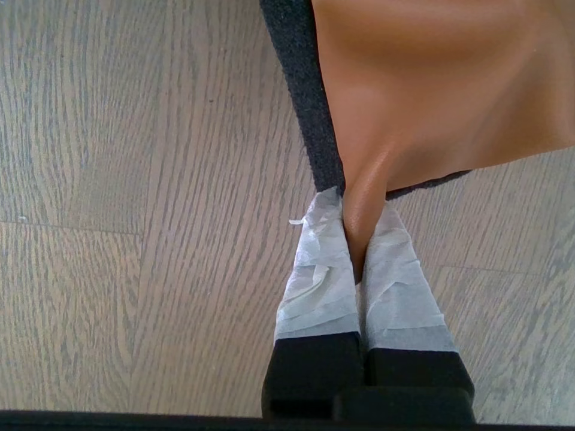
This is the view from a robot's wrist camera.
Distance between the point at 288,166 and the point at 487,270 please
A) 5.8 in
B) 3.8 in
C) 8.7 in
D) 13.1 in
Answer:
C) 8.7 in
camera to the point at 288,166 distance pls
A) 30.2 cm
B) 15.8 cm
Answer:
A) 30.2 cm
